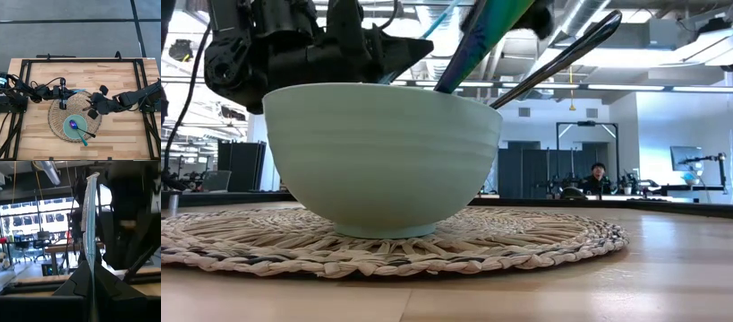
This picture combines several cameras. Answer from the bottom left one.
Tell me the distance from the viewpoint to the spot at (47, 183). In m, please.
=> Looks like 4.229 metres.
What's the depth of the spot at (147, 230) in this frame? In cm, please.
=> The depth is 19.1 centimetres.
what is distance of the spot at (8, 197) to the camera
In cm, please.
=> Maybe 423.3 centimetres.
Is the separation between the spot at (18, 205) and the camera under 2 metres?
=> no
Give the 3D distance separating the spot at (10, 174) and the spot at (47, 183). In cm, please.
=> Estimated: 111.6 centimetres.
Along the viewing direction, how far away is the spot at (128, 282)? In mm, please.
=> Looks like 585 millimetres.
